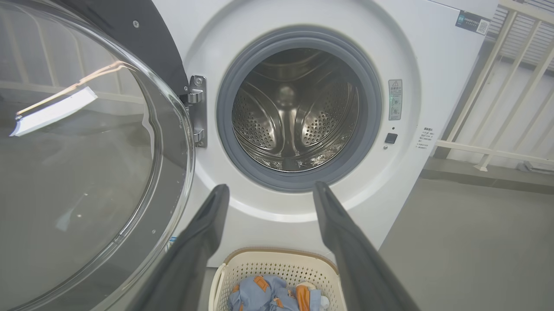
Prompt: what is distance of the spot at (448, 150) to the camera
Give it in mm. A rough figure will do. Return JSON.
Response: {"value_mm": 1248}

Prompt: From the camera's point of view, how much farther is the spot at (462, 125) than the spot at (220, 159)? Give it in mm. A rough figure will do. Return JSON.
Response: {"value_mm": 700}

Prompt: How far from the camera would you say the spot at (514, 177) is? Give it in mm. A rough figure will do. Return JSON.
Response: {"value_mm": 1151}

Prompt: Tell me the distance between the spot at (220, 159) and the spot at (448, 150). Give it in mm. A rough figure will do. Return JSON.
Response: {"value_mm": 1393}

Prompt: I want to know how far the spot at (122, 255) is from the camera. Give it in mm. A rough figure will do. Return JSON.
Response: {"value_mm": 282}

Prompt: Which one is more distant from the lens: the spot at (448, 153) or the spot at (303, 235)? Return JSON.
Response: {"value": "spot at (448, 153)"}

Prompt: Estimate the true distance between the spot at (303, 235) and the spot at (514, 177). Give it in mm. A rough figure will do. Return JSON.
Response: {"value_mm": 1434}

